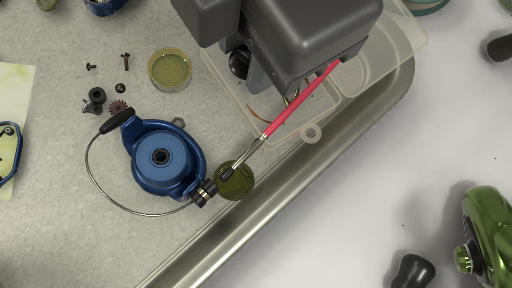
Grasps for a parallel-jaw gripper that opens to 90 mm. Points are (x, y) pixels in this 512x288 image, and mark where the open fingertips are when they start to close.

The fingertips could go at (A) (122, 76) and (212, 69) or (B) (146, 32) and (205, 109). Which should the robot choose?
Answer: B

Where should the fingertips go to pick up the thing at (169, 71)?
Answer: [[168, 104], [169, 41]]

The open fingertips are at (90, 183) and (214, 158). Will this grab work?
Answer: Yes

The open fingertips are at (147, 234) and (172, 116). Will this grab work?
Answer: Yes

